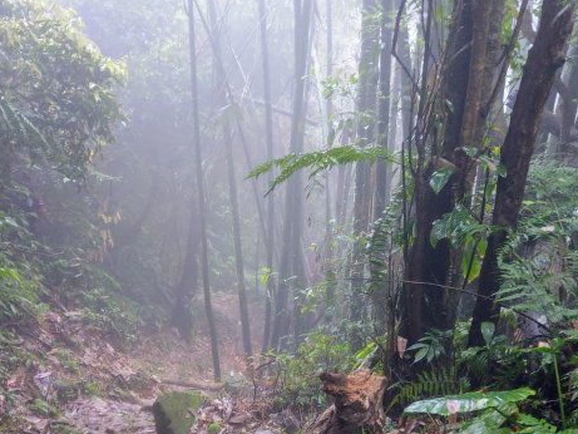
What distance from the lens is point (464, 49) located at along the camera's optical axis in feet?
15.5

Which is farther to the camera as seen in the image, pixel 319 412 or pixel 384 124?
pixel 384 124

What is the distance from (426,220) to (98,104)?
304 inches

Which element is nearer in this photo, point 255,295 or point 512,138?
point 512,138

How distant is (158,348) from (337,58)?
1269 cm

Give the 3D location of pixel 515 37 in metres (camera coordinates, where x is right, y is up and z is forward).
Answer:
(1.33, 1.03, 4.10)

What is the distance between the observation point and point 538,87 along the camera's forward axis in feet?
12.4

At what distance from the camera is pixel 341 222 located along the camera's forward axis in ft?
40.6

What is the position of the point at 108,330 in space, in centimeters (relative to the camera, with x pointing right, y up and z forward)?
(-329, -209, 1213)

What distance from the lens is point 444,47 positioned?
195 inches

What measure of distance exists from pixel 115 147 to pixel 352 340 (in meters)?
10.5

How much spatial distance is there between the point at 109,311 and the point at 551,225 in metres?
10.0

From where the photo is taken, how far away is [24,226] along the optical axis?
11.1 metres

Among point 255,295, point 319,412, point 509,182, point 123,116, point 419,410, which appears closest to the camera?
point 419,410

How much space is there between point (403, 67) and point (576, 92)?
2921mm

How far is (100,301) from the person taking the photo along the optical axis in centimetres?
1257

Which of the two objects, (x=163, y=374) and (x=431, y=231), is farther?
(x=163, y=374)

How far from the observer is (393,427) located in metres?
4.62

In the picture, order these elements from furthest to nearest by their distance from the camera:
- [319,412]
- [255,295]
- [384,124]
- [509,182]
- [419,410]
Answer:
[255,295] → [384,124] → [319,412] → [509,182] → [419,410]

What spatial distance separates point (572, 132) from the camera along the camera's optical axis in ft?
21.5

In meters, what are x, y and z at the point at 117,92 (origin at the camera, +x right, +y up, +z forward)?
(-4.32, 3.05, 17.69)

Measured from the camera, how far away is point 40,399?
306 inches

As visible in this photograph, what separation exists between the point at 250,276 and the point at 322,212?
4.07 meters
